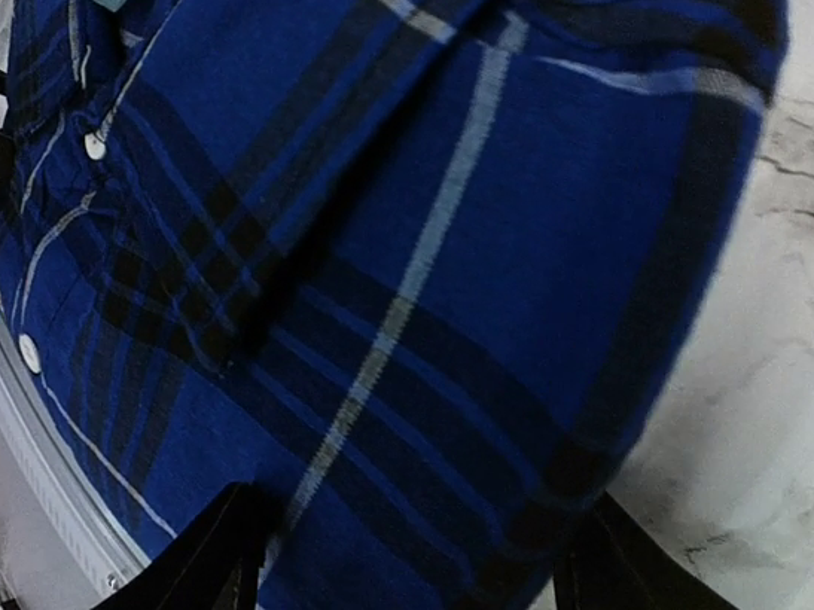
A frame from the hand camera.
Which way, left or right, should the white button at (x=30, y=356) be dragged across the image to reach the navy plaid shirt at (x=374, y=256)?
right
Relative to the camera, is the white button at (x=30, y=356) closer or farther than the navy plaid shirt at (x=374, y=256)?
farther
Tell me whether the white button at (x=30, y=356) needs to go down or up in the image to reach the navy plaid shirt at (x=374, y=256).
up
